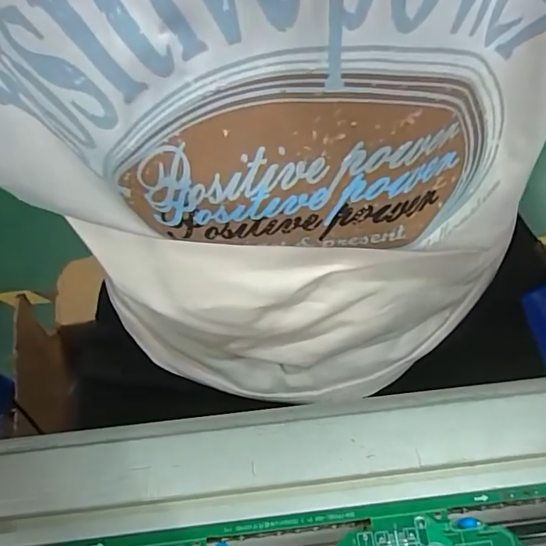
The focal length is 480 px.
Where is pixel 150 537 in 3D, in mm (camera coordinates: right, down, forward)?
(-54, 115, 192)

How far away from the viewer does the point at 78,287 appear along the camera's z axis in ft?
3.26

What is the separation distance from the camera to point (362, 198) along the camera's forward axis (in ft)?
0.72

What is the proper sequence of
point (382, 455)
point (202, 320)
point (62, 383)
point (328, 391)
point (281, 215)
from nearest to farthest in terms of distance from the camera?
point (382, 455)
point (281, 215)
point (202, 320)
point (328, 391)
point (62, 383)

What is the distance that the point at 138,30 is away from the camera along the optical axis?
0.19 meters

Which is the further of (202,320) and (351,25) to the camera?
(202,320)

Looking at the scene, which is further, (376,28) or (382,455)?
(382,455)

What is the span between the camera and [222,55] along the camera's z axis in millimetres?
192

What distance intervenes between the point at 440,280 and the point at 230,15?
0.636 feet

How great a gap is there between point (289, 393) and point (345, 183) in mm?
190

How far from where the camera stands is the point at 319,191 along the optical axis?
215 mm

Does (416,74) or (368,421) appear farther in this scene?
(368,421)

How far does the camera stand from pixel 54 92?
7.76 inches

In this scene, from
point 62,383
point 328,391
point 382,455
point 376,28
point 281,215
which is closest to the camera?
point 376,28

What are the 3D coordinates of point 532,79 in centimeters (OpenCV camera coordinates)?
(10.1, -7.2, 20.2)

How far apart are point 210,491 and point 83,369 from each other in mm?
841

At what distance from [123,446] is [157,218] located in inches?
4.28

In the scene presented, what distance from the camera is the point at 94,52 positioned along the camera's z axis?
18.4 cm

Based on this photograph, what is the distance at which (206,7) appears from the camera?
18.2 cm

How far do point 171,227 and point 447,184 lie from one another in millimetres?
132

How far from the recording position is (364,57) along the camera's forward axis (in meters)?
0.18

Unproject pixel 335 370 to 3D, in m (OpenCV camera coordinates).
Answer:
(0.045, 0.074, 0.343)

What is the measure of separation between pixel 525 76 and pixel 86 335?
932mm
